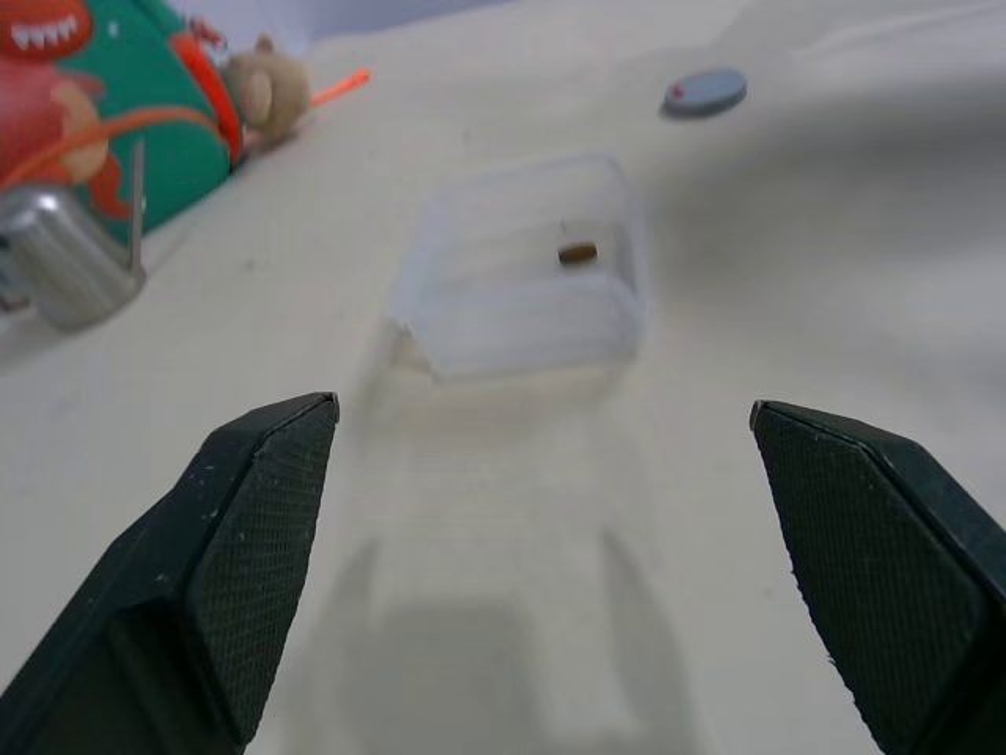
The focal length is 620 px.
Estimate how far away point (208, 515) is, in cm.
6.5
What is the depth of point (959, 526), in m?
0.06
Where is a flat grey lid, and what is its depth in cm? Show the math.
Pixel: (706, 93)
Edge pixels: (660, 105), (746, 84)
Apparent span = sqrt((746 - 660)^2 + (105 - 84)^2) = 89 px
Real span: about 5.6 cm
Depth = focal length * real span / apparent span = 620 * 5.6 / 89 = 39.0 cm
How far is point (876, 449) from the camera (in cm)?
7.5
